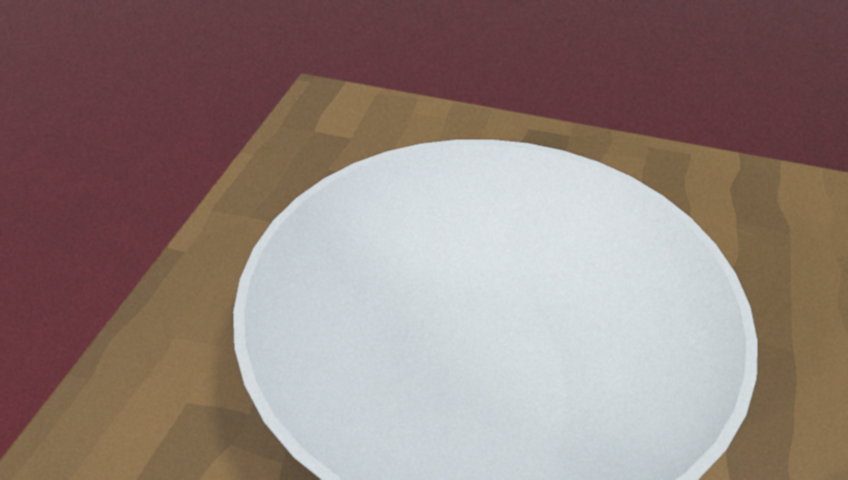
Assess if the bowl located at <493, 322> is at a larger distance from the camera than the spot at <579, 142>. Yes or no?
No.

camera to the spot at <374, 336> distance pls
10.4 in.

In this picture, how far from the camera is the spot at <90, 407>?
9.7 in.

Is the spot at <549, 425> or the spot at <201, 286> the nearer one?
The spot at <549, 425>.

Tell me how far into the scene the spot at <644, 473> sits, measured from the camera.
8.3 in.

